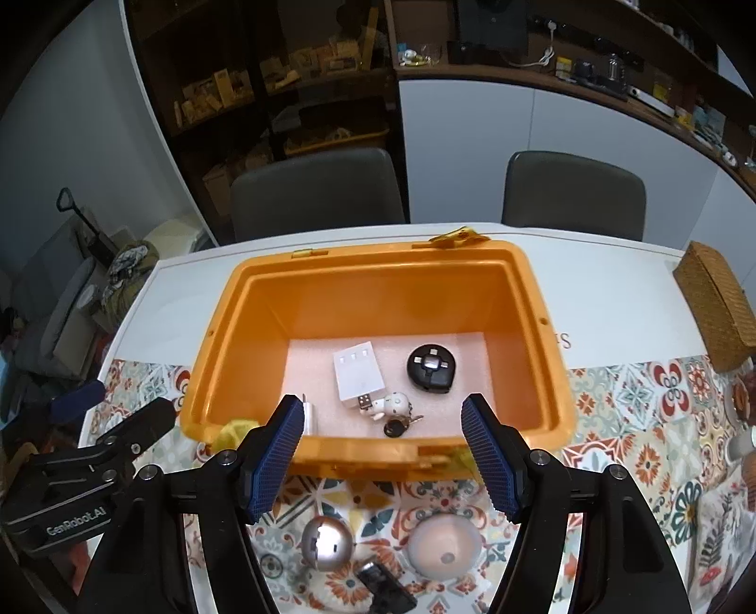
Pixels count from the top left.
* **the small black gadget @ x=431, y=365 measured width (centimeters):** 5.2
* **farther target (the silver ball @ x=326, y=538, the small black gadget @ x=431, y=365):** small black gadget
